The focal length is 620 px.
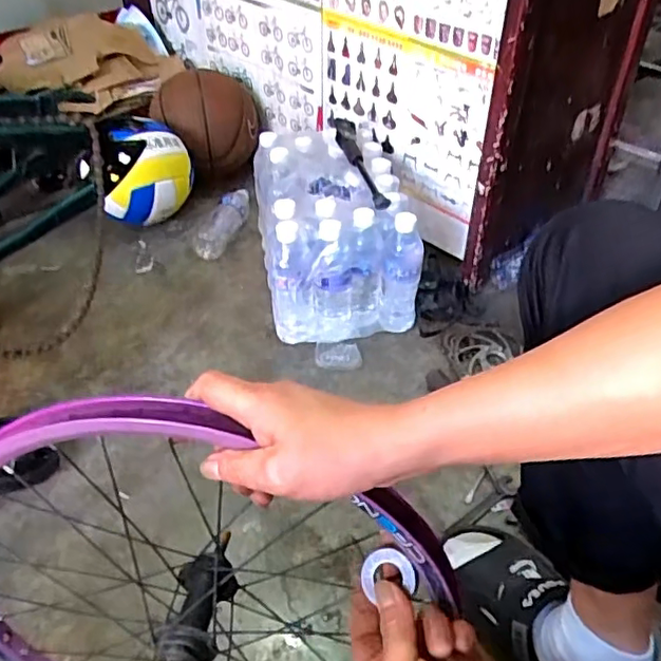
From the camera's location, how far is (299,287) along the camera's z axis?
0.97 metres

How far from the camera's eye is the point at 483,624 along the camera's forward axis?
2.189 feet

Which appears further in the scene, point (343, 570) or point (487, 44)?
point (487, 44)

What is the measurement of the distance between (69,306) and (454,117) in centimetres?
73.4

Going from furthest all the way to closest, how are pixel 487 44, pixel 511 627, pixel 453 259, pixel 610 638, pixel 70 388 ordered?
pixel 453 259 → pixel 70 388 → pixel 487 44 → pixel 511 627 → pixel 610 638

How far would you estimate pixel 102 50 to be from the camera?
4.511 ft

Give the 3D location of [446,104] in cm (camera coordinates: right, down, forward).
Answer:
(19.5, -38.3, 102.8)

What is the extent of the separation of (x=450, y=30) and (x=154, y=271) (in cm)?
66.0

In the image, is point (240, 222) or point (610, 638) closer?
point (610, 638)

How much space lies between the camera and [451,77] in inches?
39.29

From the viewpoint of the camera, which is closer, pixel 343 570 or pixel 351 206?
pixel 343 570

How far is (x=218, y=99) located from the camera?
4.372 feet

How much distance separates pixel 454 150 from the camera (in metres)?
1.06

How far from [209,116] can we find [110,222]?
32.0 centimetres

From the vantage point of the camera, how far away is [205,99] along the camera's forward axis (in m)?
1.31

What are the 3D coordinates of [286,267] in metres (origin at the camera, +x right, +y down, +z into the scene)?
(-0.065, -0.094, 0.933)

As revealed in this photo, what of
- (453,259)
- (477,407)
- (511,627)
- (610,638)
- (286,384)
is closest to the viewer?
(477,407)

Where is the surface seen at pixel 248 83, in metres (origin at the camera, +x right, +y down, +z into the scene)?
(-0.180, -0.544, 1.362)

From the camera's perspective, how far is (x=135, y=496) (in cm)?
84.2

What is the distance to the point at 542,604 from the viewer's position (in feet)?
2.03

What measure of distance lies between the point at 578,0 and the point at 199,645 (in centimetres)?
98.2

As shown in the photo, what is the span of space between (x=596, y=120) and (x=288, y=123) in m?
0.63

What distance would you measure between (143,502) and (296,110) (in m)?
0.84
